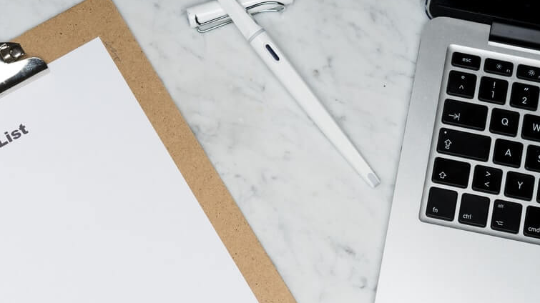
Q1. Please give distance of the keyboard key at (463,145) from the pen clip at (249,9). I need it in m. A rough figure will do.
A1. 0.15

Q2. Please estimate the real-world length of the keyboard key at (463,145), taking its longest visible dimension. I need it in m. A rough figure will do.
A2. 0.03

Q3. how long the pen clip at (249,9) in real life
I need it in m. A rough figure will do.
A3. 0.06

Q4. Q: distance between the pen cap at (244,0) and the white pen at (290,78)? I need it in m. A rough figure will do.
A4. 0.05

